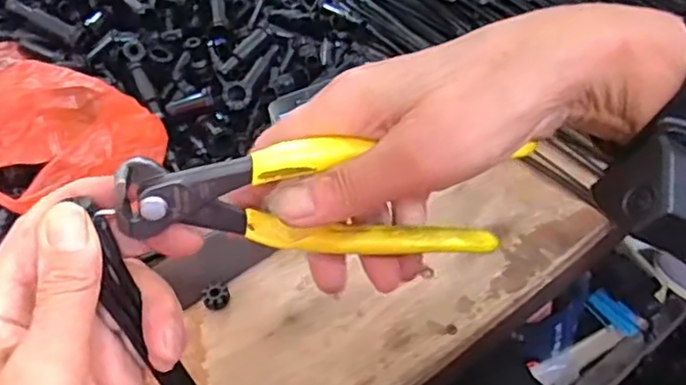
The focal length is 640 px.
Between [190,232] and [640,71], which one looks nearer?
[640,71]

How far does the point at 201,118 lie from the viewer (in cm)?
56.5

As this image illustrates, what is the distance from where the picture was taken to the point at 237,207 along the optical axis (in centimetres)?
25.9

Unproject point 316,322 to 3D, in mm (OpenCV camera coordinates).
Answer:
(-19, 92, 449)

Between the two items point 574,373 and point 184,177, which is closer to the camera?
point 184,177

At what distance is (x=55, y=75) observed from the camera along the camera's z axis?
1.488 feet

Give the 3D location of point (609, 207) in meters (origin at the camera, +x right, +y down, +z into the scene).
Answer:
(0.096, 0.006, 0.230)

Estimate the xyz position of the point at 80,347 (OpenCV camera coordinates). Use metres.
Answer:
(-0.086, 0.051, 0.209)

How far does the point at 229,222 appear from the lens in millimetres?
259

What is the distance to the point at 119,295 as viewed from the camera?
24.8cm

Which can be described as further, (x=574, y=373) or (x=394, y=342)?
(x=574, y=373)

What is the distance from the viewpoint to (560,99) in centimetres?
22.3

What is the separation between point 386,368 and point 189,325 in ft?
0.473

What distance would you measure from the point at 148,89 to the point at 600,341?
820 mm

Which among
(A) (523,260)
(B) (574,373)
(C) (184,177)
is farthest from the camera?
(B) (574,373)

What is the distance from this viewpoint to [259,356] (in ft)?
1.422

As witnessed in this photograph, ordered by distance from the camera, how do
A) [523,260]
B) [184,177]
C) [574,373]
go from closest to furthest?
[184,177] < [523,260] < [574,373]

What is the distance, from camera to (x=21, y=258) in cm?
23.5

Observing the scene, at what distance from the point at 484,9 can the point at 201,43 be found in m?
0.279

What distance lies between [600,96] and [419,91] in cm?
6.8

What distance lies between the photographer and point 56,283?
0.219m

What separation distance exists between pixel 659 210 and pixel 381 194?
9.3cm

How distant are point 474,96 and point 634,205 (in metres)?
0.067
